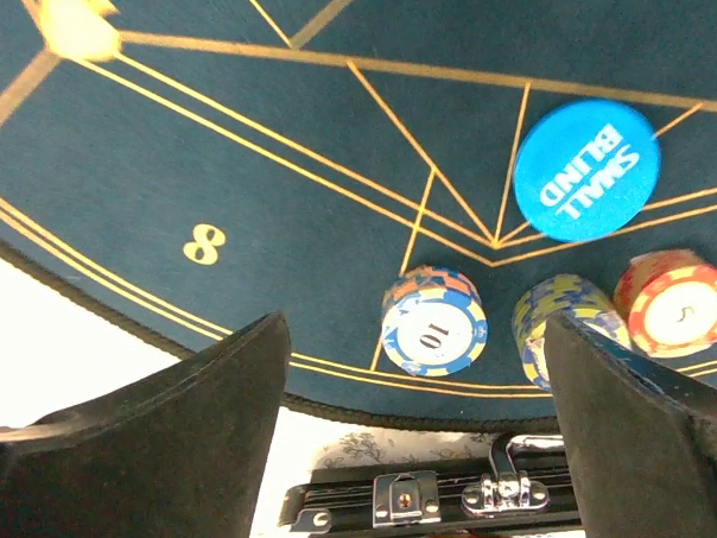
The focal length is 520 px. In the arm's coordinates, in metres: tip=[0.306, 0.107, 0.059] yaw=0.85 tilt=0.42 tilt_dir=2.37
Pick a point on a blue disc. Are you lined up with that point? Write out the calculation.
Blue disc: at (589, 154)
Where the gripper would land: (413, 247)
Offset right in the image ≈ 0.060 m
Offset up in the image ≈ 0.036 m
Image right, in the arm's axes = (cos(yaw), sin(yaw)) = (cos(0.85), sin(0.85)) = (0.660, 0.751)
Image up, in the arm's axes = (-sin(yaw), cos(yaw)) = (-0.751, 0.660)
Move = offset right * image right + offset up * image up = 0.060 * (0.660, 0.751) + 0.036 * (-0.751, 0.660) = (0.013, 0.069) m
Target = tip + move = (0.306, 0.107) + (0.013, 0.069) = (0.319, 0.176) m
Distance to move = sqrt(0.013^2 + 0.069^2) = 0.070 m
Lined up (within 0.02 m)? 0.070 >= 0.02, so no
